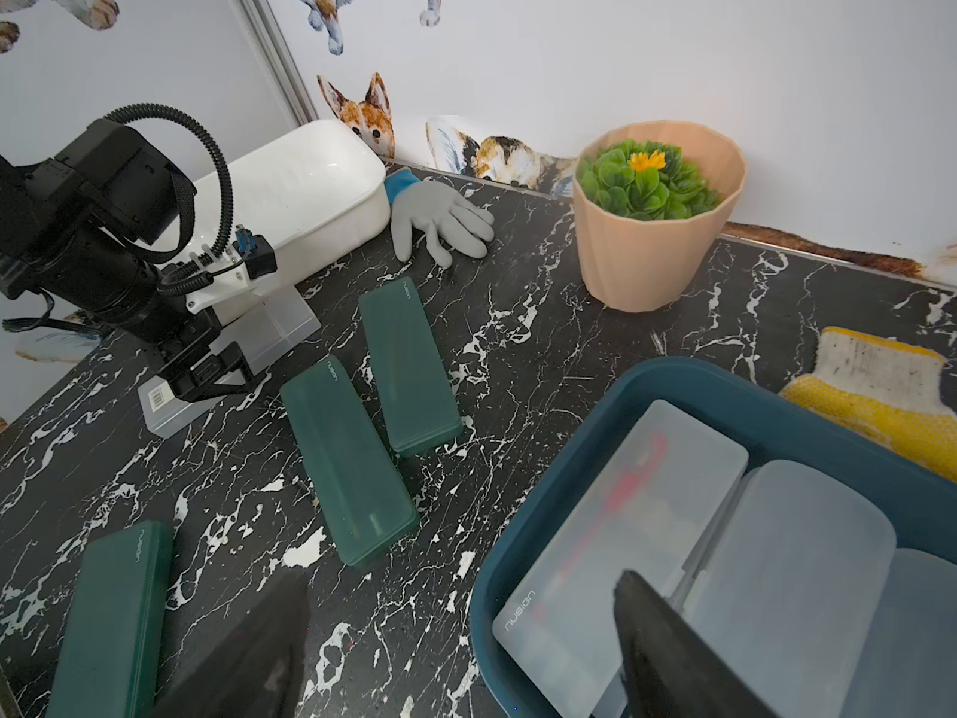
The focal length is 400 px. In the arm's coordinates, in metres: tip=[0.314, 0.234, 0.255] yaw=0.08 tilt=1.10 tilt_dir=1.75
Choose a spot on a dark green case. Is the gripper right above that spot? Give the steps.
Dark green case: at (109, 651)
Going straight down, the gripper lands at: (523, 645)
Offset right in the image ≈ -0.338 m
Offset up in the image ≈ -0.003 m
Image right, in the arm's axes = (cos(yaw), sin(yaw)) = (cos(0.08), sin(0.08)) = (0.997, 0.080)
Image up, in the arm's axes = (-sin(yaw), cos(yaw)) = (-0.080, 0.997)
Move = offset right × image right + offset up × image up = -0.338 × (0.997, 0.080) + (-0.003) × (-0.080, 0.997) = (-0.337, -0.030) m
Goal = tip + move = (0.314, 0.234) + (-0.337, -0.030) = (-0.023, 0.204) m
Length of the move = √((-0.337)² + (-0.030)²) = 0.338 m
Lined up (within 0.02 m)? 0.338 ≥ 0.02, so no
